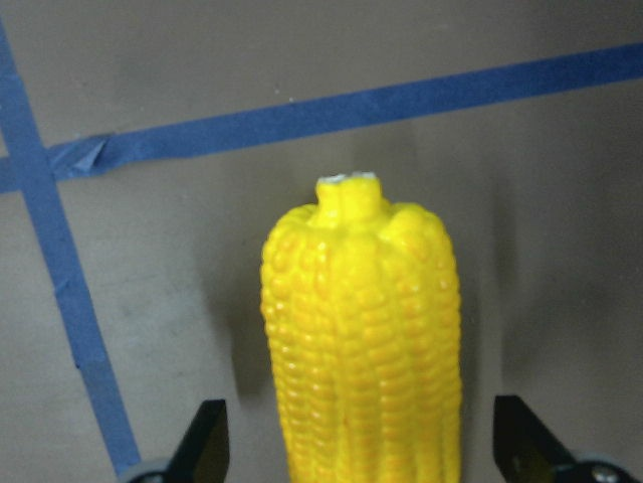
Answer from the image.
distance from camera to the point at [429, 37] = 131mm
camera depth of the point at [475, 412] = 165mm
the point at [40, 156] distance from viewpoint = 132mm
proximity winner the point at [447, 95] vs the point at [595, 426] = The point at [447, 95]
the point at [474, 288] depth (from camera) = 153mm
